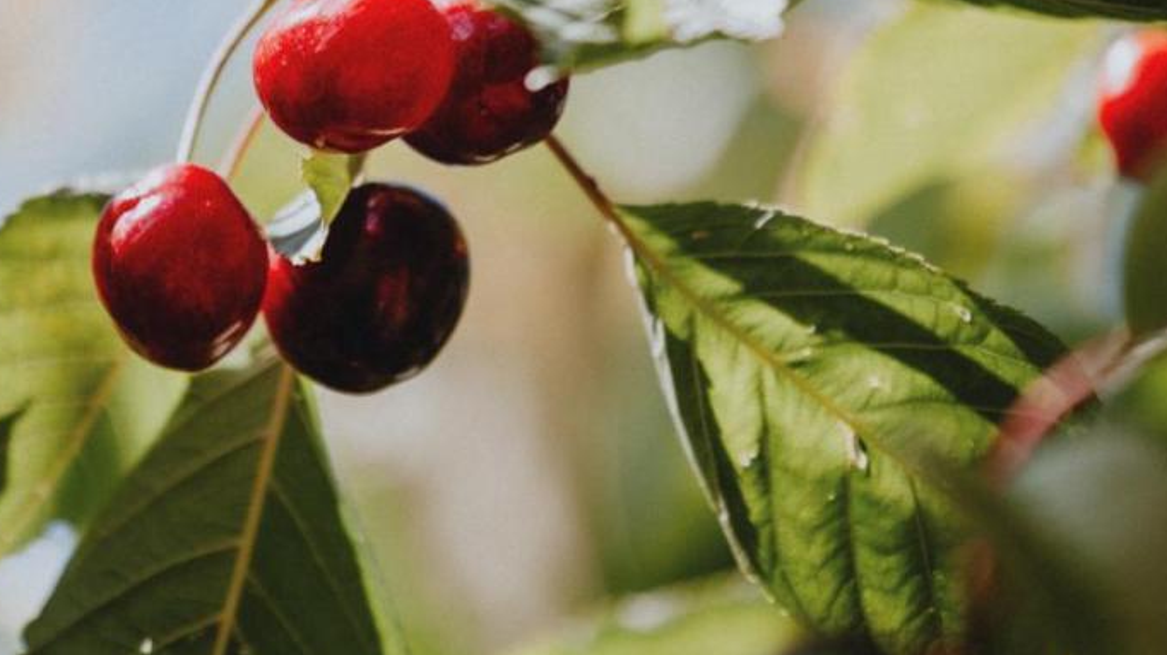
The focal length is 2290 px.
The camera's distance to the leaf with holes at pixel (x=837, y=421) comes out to 22 cm.
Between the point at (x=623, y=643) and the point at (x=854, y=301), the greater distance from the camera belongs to the point at (x=623, y=643).
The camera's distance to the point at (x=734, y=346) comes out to 23 cm.
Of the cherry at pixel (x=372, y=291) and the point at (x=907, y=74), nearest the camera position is the cherry at pixel (x=372, y=291).
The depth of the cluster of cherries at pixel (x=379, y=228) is 23 cm.
